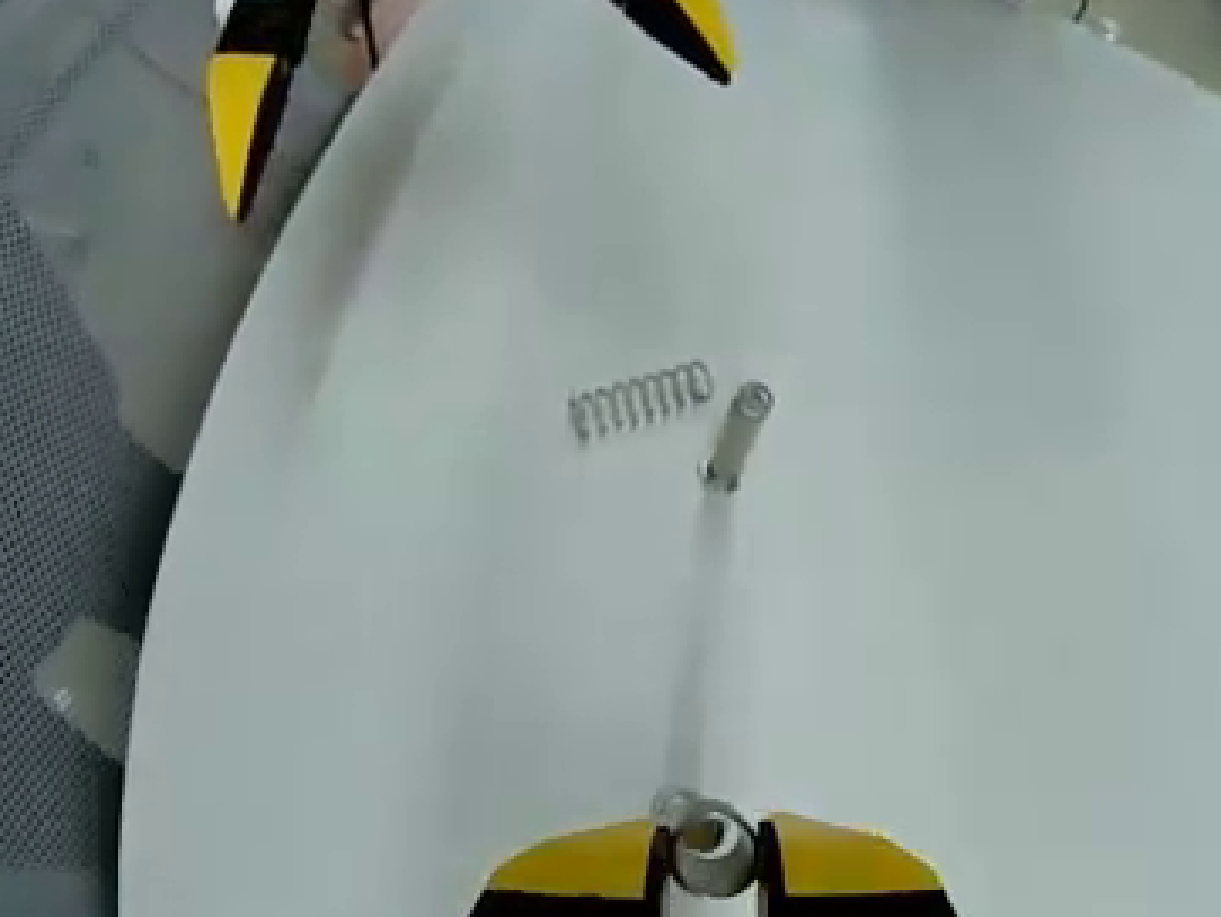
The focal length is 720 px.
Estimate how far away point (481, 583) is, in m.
0.23
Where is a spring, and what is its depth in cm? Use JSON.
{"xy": [654, 397], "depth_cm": 26.5}
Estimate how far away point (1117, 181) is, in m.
0.36
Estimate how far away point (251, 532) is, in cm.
22.7
